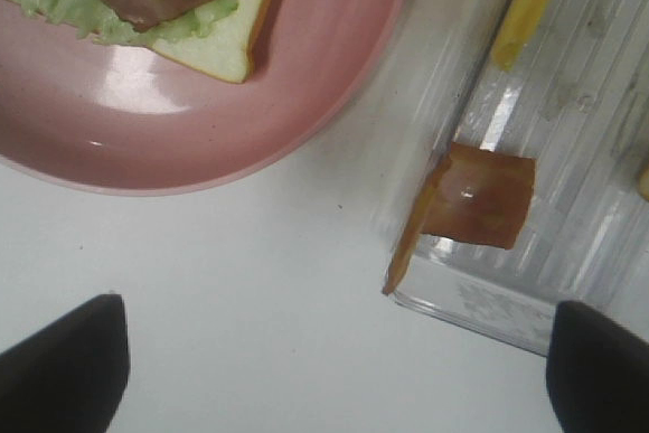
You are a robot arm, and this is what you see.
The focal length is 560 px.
Getting the TCP in line with the plate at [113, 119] takes 3.6 inches to the left and 0.7 inches up.
The distance from the camera to the plate is 9.1 inches.
